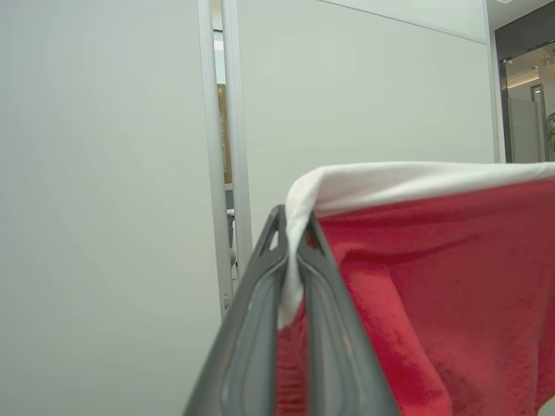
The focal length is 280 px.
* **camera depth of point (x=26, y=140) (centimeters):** 54.4
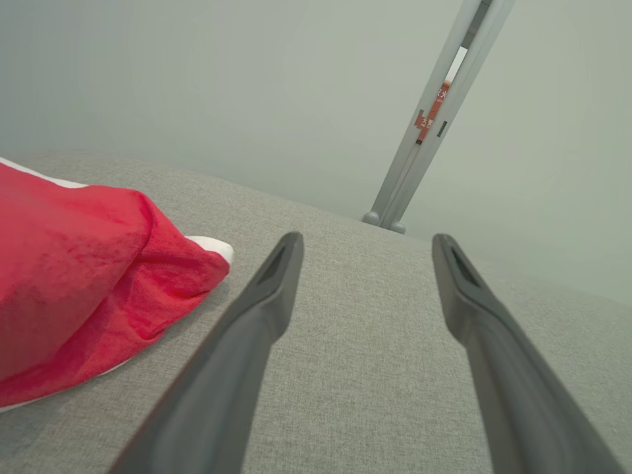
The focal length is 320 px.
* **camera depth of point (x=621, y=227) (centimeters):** 72.5
